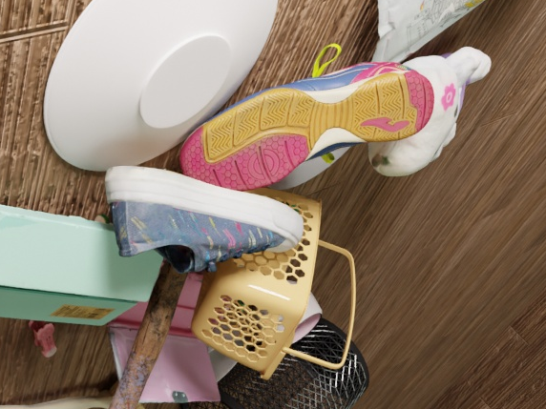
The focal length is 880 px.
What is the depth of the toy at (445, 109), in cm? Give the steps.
Edge pixels: (462, 47), (392, 176)
Physical span across the line of sight ≈ 16.1 cm
Apparent span = √((462 - 392)² + (176 - 47)²) = 147 px
Distance from the camera = focal length · physical span / apparent span = 880 · 16.1 / 147 = 96.4 cm
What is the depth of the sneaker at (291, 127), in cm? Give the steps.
Edge pixels: (180, 168), (429, 80)
Physical span across the line of sight ≈ 24.9 cm
Apparent span = √((429 - 180)² + (168 - 80)²) = 264 px
Distance from the camera = focal length · physical span / apparent span = 880 · 24.9 / 264 = 83.0 cm
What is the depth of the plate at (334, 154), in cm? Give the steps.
Edge pixels: (320, 54), (275, 188)
Physical span across the line of sight ≈ 15.3 cm
Apparent span = √((320 - 275)² + (188 - 54)²) = 141 px
Distance from the camera = focal length · physical span / apparent span = 880 · 15.3 / 141 = 95.5 cm
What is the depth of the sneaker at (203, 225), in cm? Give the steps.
Edge pixels: (105, 192), (299, 243)
Physical span across the line of sight ≈ 18.2 cm
Apparent span = √((299 - 105)² + (243 - 192)²) = 201 px
Distance from the camera = focal length · physical span / apparent span = 880 · 18.2 / 201 = 79.7 cm
